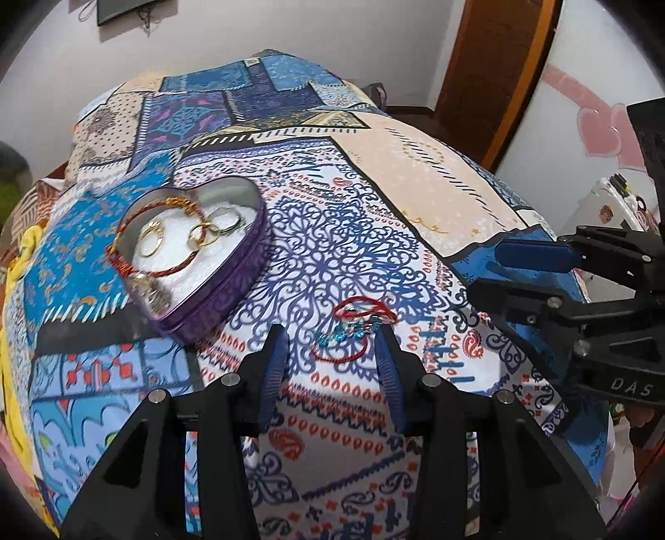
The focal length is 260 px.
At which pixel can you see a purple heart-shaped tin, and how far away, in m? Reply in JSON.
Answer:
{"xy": [227, 297], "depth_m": 0.124}

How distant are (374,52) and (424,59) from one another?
489 millimetres

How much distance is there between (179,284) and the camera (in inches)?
4.35

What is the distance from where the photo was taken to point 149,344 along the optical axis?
0.113 m

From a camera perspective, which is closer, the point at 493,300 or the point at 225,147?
the point at 493,300

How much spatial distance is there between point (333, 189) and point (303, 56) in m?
1.485

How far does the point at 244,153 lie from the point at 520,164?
3.832 feet

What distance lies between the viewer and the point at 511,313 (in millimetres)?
95

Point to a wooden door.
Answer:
(499, 74)

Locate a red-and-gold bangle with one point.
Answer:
(166, 232)

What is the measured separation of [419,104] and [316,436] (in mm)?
2366

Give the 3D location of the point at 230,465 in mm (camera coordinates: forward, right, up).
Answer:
(45, -25, -48)

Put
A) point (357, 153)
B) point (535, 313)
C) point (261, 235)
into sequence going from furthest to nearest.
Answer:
point (357, 153), point (261, 235), point (535, 313)

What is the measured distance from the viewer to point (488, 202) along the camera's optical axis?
230 millimetres

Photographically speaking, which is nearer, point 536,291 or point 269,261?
point 536,291

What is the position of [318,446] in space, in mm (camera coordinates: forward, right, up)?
(93, -7, -79)

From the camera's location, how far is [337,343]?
0.123 m

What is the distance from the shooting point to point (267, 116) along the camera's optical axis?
1.350ft

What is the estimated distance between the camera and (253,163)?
217mm

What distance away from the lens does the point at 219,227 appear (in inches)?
5.40
